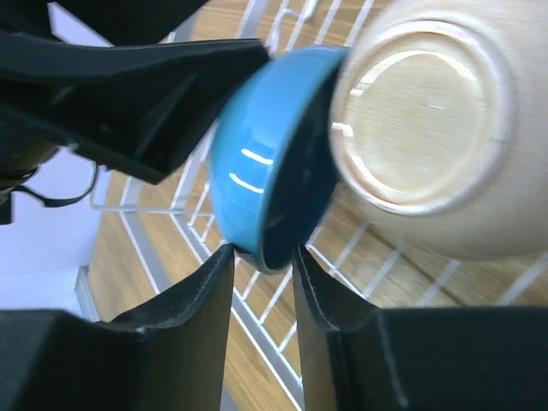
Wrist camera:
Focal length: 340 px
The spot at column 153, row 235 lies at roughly 52.0 cm from the camera.
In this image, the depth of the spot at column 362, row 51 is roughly 11.6 cm.
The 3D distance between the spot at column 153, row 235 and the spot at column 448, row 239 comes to 48.1 cm.
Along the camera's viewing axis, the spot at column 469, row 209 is 9.7 cm out.
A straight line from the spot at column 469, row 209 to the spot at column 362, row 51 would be 6.3 cm long.
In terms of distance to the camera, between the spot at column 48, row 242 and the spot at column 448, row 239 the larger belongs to the spot at column 48, row 242.
